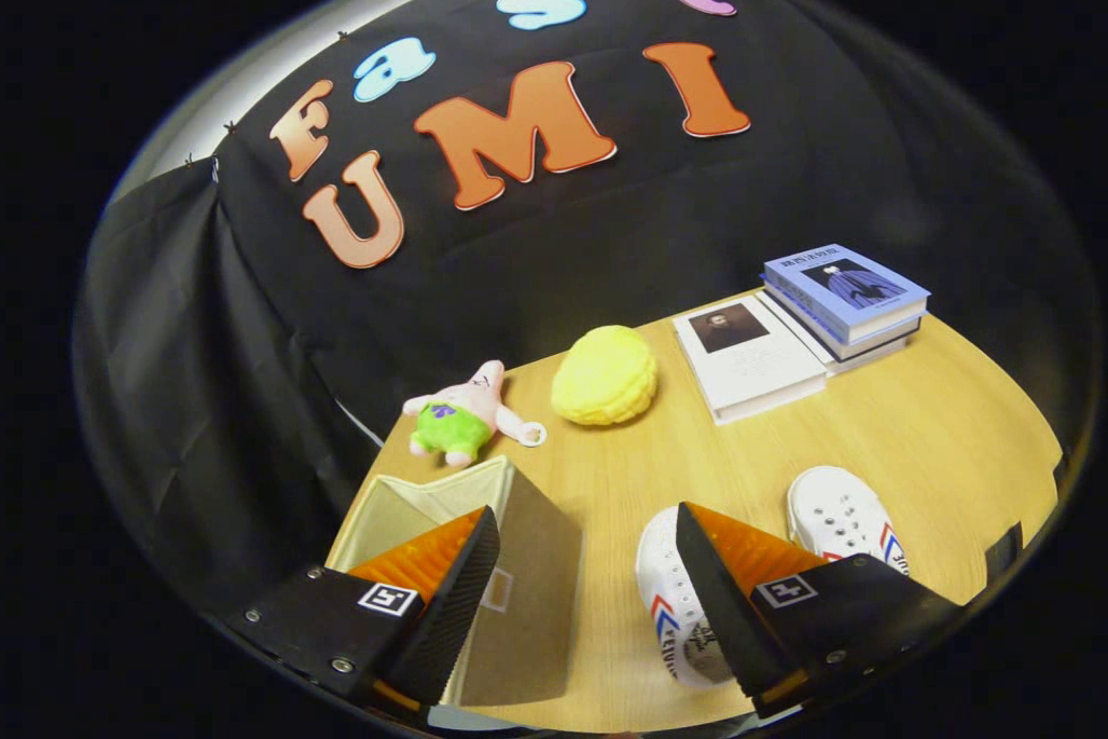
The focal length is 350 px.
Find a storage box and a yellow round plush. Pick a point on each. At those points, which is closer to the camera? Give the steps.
Storage box: pixel (518, 624), depth ≈ 18.3 cm
Yellow round plush: pixel (605, 375), depth ≈ 46.1 cm
Depths: 18.3 < 46.1
Closer to the camera: storage box
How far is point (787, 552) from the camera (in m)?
0.087
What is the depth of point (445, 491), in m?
0.302
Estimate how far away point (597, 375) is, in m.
0.463
